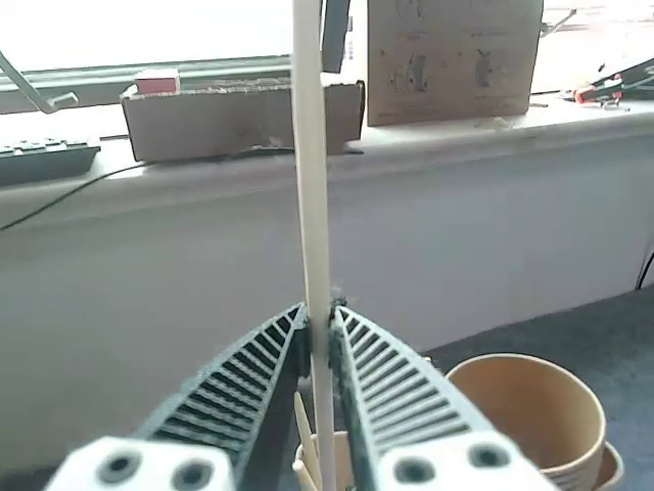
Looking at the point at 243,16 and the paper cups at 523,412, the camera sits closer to the paper cups at 523,412.
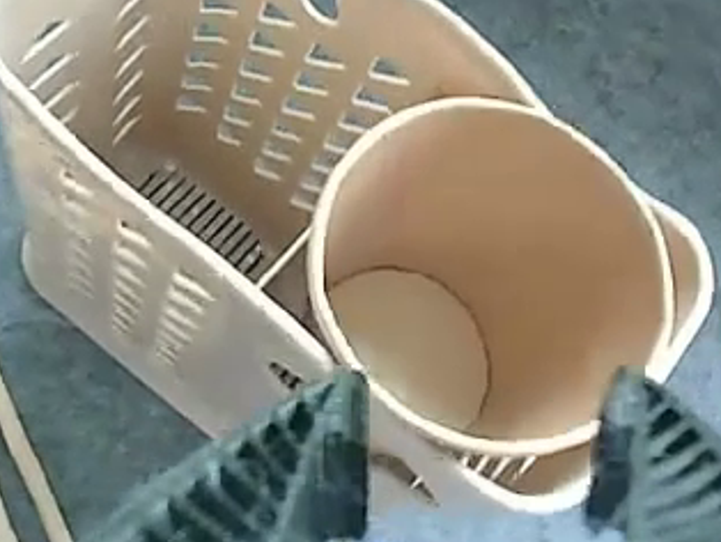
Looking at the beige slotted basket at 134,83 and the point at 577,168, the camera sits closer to the point at 577,168.
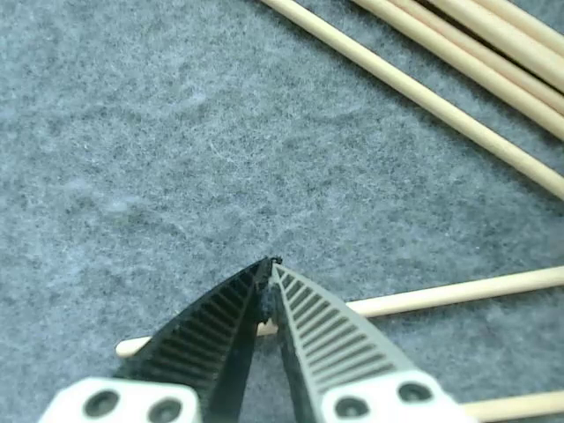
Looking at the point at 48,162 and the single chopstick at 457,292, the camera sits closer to the single chopstick at 457,292.
